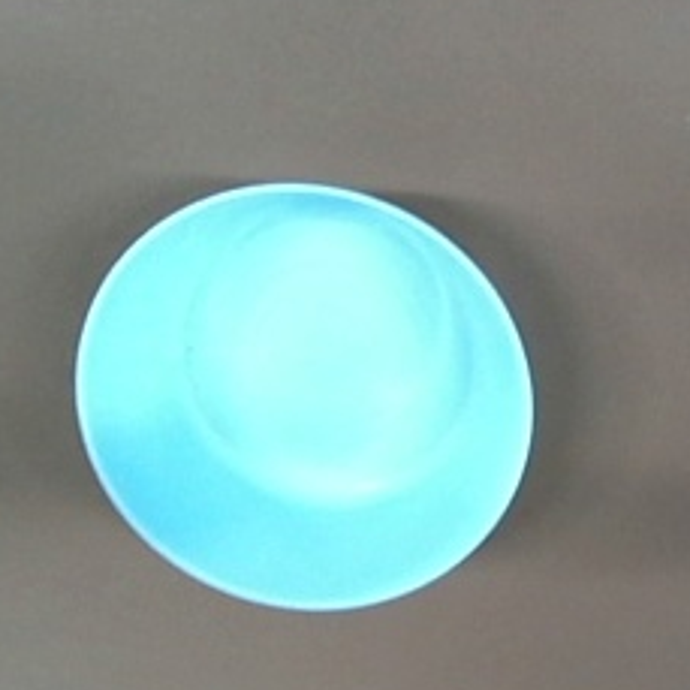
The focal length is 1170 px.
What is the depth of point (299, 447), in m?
0.35
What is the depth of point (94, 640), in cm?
38.3
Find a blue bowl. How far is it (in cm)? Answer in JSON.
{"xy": [305, 393], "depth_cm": 34.4}
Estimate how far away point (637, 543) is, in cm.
36.9
